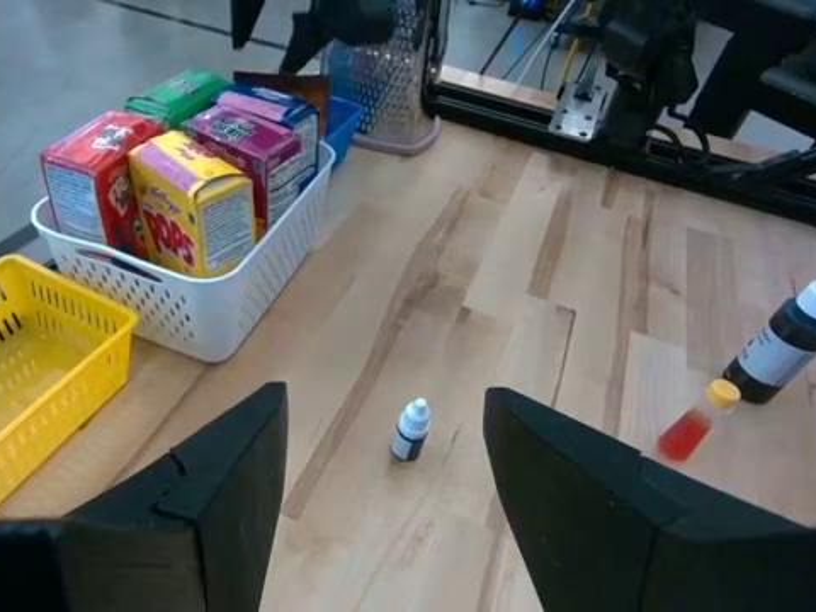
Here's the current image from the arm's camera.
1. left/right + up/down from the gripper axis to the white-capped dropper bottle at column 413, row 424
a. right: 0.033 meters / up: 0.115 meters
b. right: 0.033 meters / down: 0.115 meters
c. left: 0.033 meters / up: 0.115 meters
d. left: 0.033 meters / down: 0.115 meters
b. right: 0.033 meters / down: 0.115 meters
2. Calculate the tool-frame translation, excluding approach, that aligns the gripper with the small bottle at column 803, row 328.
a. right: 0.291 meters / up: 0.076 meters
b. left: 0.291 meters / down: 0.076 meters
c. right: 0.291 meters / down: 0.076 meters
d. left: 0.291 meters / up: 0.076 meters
c. right: 0.291 meters / down: 0.076 meters
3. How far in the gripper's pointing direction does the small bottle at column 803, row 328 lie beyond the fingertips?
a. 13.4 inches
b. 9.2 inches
b. 9.2 inches
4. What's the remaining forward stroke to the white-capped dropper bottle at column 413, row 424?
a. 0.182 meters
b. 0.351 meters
a. 0.182 meters
